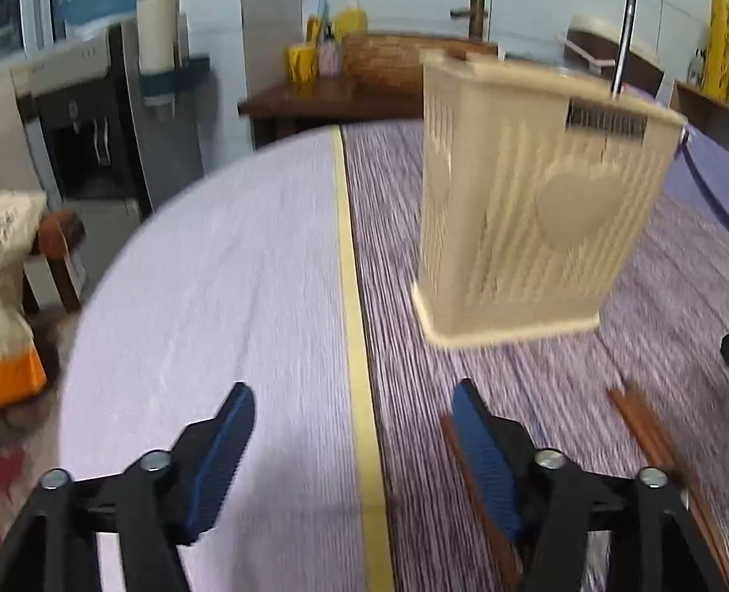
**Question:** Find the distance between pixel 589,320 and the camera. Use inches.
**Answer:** About 9.0 inches.

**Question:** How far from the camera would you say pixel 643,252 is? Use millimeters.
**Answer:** 309 millimeters, roughly.

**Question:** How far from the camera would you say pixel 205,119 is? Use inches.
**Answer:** Pixel 205,119 sits about 33.5 inches away.

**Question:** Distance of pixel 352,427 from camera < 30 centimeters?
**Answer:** yep

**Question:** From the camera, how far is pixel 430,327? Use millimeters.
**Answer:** Depth: 228 millimeters.

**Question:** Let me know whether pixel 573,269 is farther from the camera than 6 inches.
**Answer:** yep

